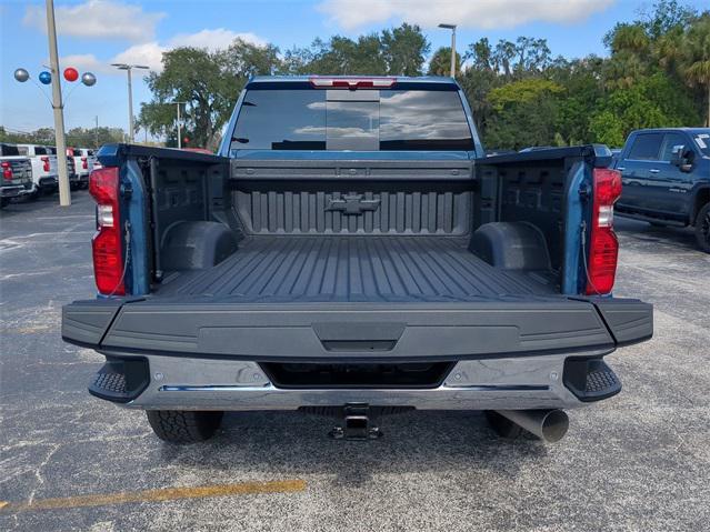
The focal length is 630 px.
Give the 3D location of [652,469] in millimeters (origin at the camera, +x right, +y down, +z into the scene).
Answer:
(1613, 1101, 3432)

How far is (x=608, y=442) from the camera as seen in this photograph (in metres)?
3.76

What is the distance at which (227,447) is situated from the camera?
3.70 meters

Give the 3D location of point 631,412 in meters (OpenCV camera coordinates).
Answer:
(1.84, 0.97, 4.21)

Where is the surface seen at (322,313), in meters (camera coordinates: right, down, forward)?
(-0.13, 0.19, 2.56)

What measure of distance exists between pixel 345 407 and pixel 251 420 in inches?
61.2

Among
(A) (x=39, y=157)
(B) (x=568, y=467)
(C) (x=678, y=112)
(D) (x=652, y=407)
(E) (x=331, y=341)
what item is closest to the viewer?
(E) (x=331, y=341)

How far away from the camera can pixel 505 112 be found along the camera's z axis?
62424 millimetres

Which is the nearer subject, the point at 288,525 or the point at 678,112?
the point at 288,525

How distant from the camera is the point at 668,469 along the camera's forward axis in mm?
3428

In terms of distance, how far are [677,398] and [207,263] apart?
336cm

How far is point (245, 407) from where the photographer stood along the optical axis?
8.79 ft

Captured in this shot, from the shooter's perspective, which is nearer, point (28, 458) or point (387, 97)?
point (28, 458)

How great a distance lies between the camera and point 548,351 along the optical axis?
261cm

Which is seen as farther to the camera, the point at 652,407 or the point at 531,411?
the point at 652,407

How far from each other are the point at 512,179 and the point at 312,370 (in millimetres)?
1838

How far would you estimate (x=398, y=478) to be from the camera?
3.34 meters

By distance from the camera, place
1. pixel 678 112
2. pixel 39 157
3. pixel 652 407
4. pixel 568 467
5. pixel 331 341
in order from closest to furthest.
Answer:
pixel 331 341 < pixel 568 467 < pixel 652 407 < pixel 39 157 < pixel 678 112

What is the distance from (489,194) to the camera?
164 inches

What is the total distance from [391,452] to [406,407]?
1051 mm

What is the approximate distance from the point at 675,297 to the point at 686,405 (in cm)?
364

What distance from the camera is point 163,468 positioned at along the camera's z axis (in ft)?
11.4

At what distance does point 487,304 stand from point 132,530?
189cm
